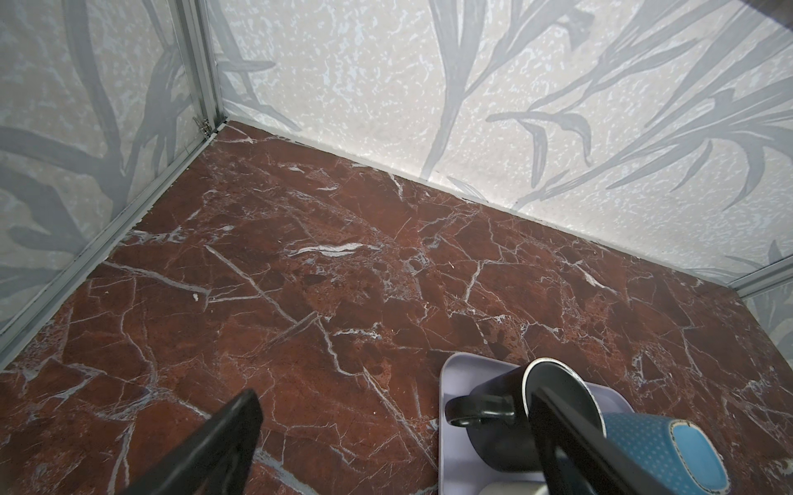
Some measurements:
If you push the handle at (466, 409) sideways from its right side, as seen from the camera, does it move away from the gripper or toward the gripper?
Toward the gripper

Camera's-eye view: which sideways move, right or left, would carry the gripper clear of the blue mug at (665, 444)?
Left

Scanning the image like a line of Arabic text, which would you come to first, the blue mug at (665, 444) or the handle at (466, 409)?
The blue mug

